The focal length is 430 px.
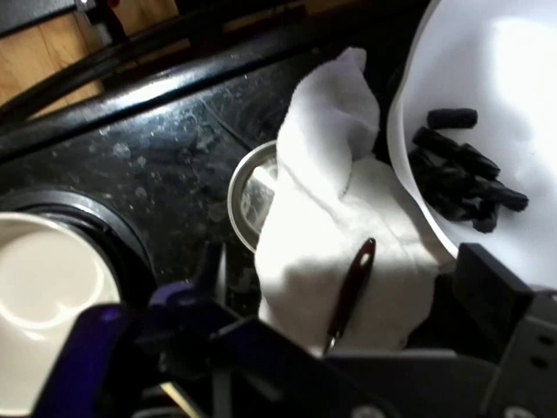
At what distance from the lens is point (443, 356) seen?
99 mm

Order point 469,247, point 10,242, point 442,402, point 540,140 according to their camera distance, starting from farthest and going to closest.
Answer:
1. point 540,140
2. point 10,242
3. point 469,247
4. point 442,402

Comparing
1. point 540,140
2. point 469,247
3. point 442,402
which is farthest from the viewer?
point 540,140

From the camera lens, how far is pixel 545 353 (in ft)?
0.30

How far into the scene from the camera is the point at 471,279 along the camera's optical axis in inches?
5.92

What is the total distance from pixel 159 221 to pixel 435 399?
1.154 ft

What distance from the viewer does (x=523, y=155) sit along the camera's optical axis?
0.42m

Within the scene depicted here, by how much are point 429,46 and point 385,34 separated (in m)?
0.06

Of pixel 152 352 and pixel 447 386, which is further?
pixel 152 352

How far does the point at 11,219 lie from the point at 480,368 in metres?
0.34

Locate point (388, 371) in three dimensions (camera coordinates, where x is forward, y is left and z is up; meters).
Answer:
(0.092, -0.023, -0.035)

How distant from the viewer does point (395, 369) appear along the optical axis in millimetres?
93

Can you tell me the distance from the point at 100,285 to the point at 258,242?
154 millimetres

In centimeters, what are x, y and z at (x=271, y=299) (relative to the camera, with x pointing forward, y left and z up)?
(39.3, 0.7, -8.3)

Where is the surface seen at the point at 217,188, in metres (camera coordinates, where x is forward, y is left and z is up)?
(0.408, 0.059, 0.020)

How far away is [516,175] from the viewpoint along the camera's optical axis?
1.388 ft

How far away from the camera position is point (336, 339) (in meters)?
0.40

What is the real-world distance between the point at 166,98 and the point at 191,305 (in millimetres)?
320

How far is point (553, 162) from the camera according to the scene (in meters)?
0.42

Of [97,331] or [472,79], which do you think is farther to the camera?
[472,79]

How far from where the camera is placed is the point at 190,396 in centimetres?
11.0

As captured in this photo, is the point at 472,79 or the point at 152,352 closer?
the point at 152,352

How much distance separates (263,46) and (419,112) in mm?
160
